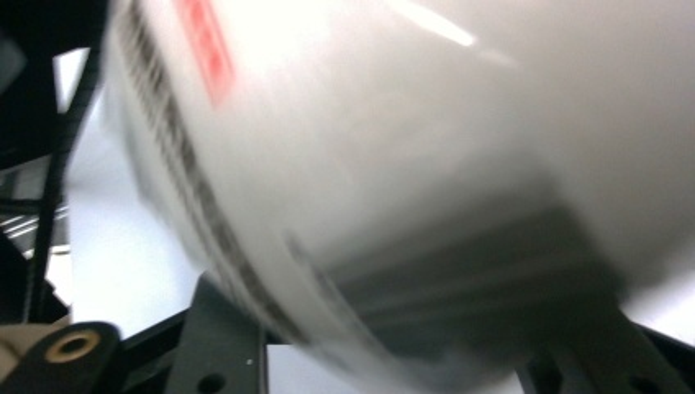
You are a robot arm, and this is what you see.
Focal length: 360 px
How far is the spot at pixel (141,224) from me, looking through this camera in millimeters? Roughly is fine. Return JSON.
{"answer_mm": 200}

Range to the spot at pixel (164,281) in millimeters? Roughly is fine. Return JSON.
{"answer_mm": 175}

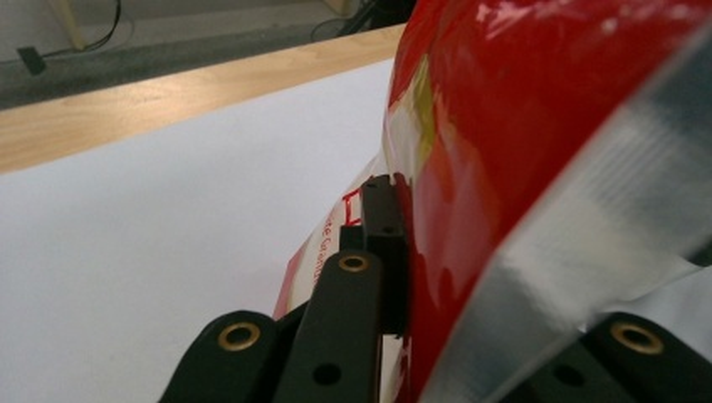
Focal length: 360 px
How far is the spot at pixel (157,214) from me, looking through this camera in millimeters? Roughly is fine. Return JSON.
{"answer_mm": 234}

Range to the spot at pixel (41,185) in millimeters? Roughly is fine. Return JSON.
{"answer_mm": 227}

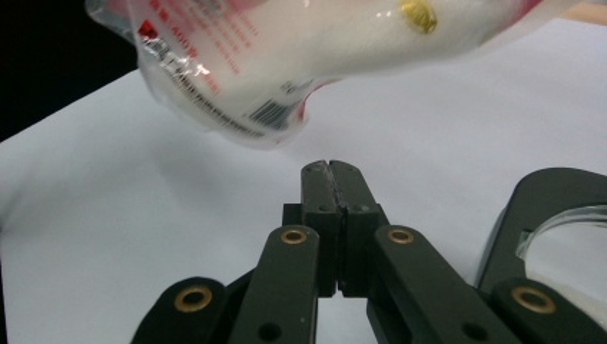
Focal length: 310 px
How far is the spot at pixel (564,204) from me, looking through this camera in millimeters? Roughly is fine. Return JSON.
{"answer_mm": 96}

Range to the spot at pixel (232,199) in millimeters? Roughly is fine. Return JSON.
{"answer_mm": 236}

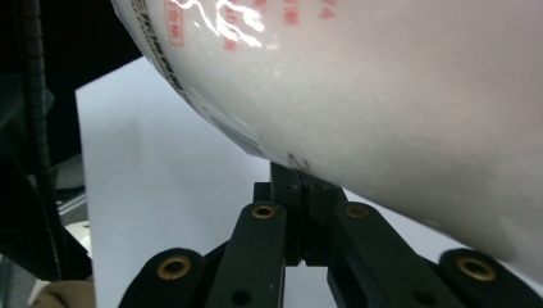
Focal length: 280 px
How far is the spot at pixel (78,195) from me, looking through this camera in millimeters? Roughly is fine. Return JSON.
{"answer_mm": 1144}

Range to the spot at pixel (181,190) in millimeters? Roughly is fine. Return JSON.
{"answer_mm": 218}

